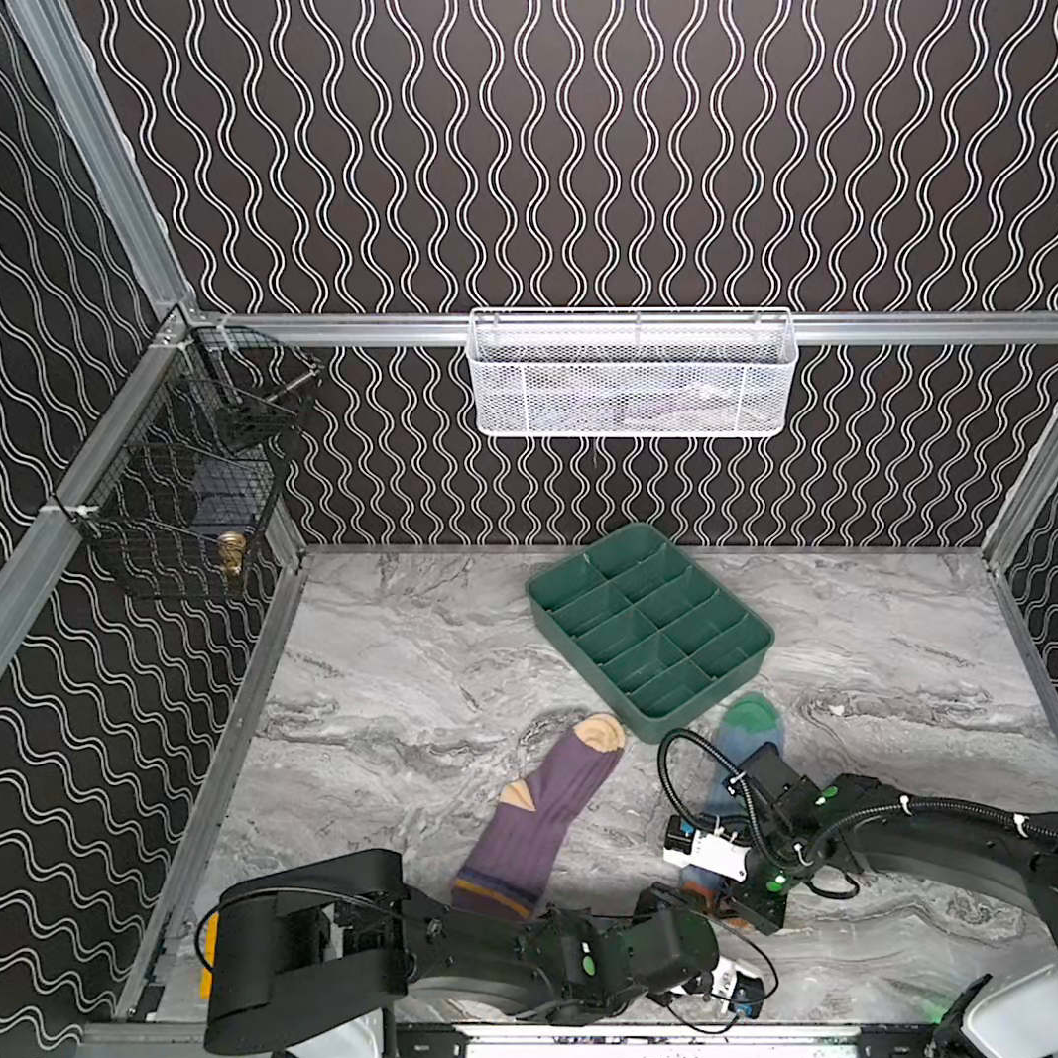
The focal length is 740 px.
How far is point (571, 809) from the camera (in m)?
0.941
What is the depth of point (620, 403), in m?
0.978
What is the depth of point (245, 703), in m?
1.098
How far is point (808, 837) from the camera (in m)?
0.656
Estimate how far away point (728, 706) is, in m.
1.038
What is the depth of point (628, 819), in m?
0.938
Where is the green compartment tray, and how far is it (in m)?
(643, 621), 1.054 m
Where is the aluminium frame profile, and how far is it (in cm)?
(154, 249), 85.9 cm
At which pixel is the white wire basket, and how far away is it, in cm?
(733, 379), 87.4 cm
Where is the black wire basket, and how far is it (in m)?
(181, 485), 0.957 m
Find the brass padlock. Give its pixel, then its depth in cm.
(232, 545), 83.2 cm
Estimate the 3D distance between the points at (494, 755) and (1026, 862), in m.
0.661
